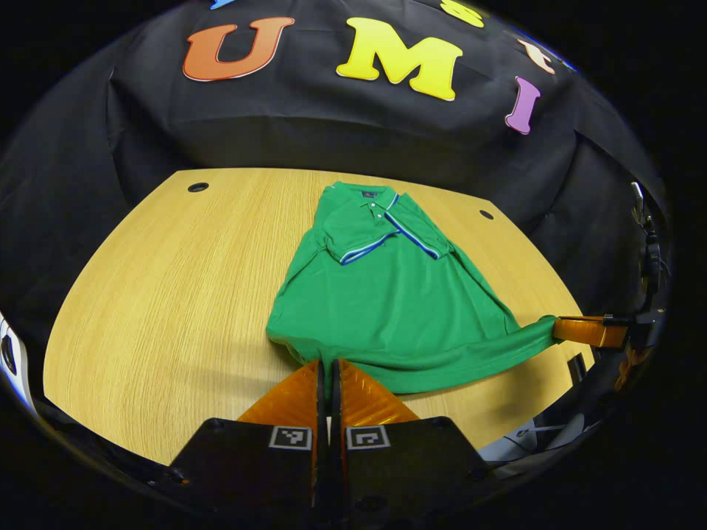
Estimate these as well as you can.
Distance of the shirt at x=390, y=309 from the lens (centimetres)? Roughly 28.6 centimetres.
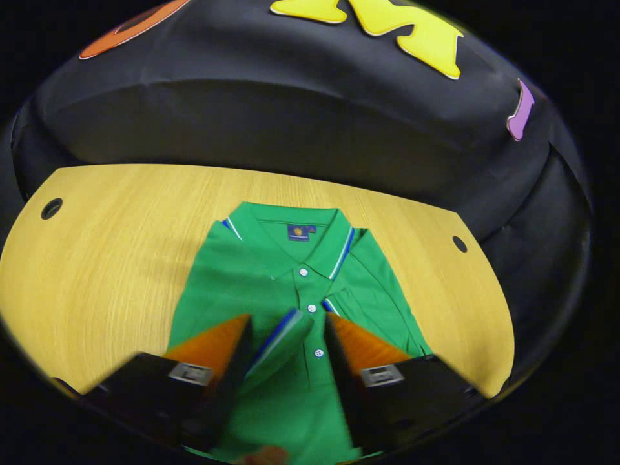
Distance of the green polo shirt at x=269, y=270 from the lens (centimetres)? Roughly 18.9 centimetres.
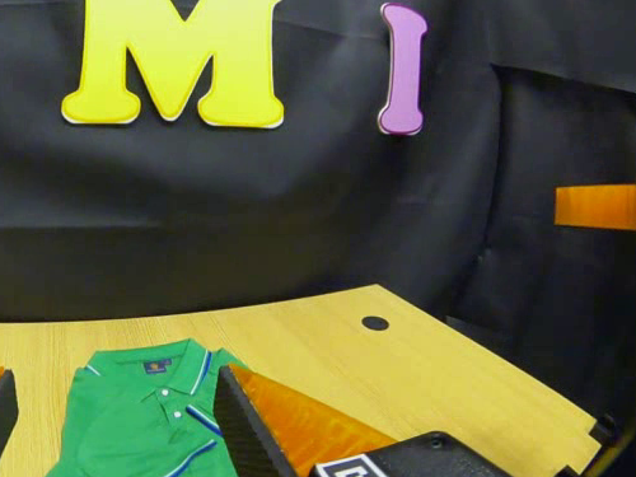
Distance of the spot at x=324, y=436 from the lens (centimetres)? Roughly 10.5 centimetres.
